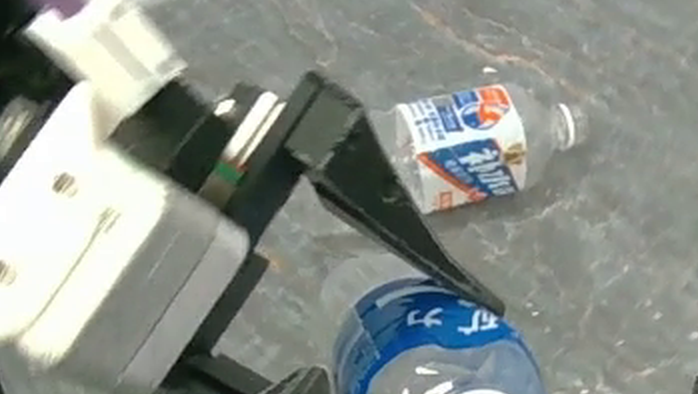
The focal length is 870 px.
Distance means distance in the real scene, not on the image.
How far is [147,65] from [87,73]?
0.42 inches

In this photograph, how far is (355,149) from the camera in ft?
0.783

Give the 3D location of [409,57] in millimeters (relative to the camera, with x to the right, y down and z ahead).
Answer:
(49, -108, 688)

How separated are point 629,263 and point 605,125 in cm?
13.0

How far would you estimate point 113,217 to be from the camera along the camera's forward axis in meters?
0.169

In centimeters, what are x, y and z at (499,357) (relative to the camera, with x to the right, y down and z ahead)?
(4.6, 4.9, 25.9)

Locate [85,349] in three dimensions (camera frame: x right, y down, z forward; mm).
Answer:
(-47, 28, 166)

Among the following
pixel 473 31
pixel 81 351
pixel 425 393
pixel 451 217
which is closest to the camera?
pixel 81 351

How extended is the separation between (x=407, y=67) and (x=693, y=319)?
29.6cm

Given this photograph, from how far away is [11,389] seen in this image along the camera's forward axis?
51.1cm

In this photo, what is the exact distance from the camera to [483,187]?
55.7cm

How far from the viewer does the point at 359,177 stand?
249mm

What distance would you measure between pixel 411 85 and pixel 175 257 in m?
0.507

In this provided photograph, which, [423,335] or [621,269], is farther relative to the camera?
[621,269]

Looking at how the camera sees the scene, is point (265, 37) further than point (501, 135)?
Yes

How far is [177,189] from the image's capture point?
0.179 meters

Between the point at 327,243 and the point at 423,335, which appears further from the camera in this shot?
the point at 327,243

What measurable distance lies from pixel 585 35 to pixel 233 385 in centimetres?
52.6

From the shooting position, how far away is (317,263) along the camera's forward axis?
55.6 centimetres

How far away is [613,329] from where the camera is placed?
0.509 m

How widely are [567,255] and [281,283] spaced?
182 mm

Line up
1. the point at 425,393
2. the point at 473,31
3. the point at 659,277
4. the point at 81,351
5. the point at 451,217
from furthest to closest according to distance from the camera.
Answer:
the point at 473,31 > the point at 451,217 > the point at 659,277 > the point at 425,393 > the point at 81,351

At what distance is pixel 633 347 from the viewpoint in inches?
19.63
